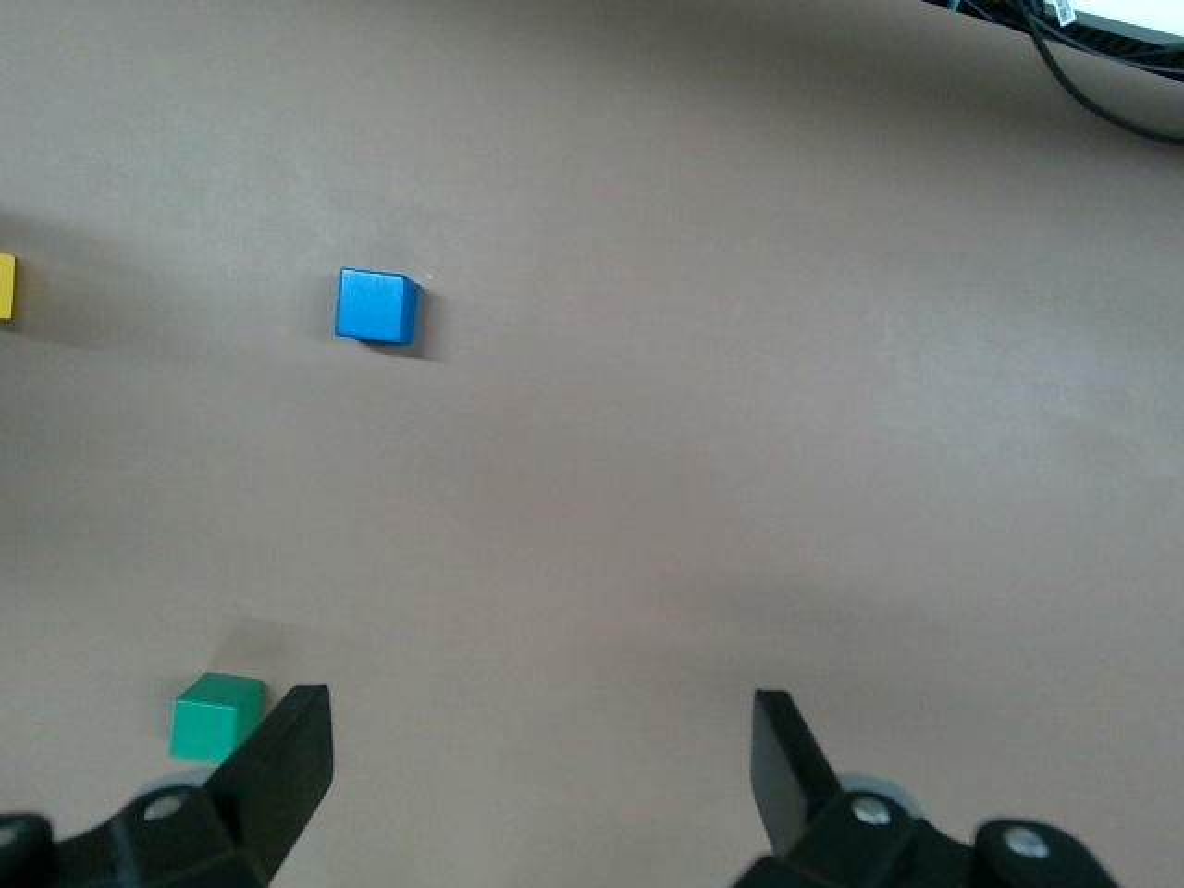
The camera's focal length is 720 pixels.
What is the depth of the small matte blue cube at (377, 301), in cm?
52.9
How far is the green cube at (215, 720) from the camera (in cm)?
54.6
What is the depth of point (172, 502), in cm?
58.3
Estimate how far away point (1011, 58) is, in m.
0.58
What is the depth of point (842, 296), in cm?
59.2
